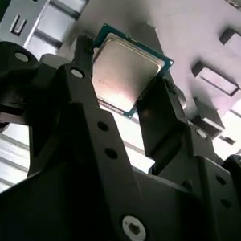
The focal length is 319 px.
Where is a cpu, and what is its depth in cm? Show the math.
Pixel: (128, 63)
Opposite edges: (103, 102), (138, 41)
Apparent size = sqrt((138 - 103)**2 + (102 - 41)**2) = 70 px
True size ~ 3.3 cm
Depth = focal length * true size / apparent size = 319 * 3.3 / 70 = 15.0 cm
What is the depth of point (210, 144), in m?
0.117
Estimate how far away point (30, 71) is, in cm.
10.5
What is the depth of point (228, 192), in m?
0.089
